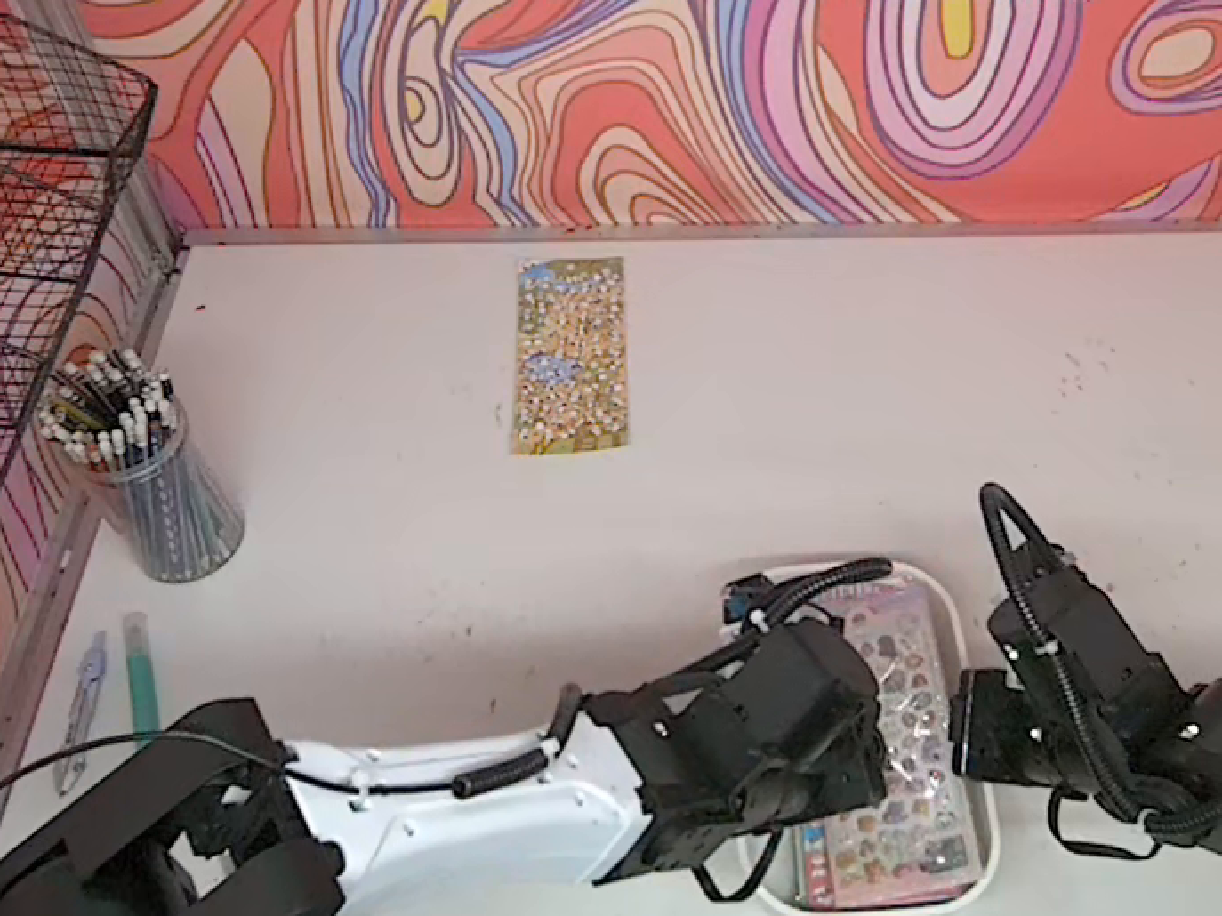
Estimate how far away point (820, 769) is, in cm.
73.8
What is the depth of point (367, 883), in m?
0.47
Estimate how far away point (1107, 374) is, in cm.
112.6
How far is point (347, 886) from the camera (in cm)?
45.9
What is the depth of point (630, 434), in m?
1.08
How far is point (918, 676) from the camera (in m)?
0.88
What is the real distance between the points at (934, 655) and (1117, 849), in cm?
19.7
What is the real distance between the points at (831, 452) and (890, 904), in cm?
37.5
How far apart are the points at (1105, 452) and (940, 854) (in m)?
0.40
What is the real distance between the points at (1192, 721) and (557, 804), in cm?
31.8
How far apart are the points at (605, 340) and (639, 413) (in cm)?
8.7
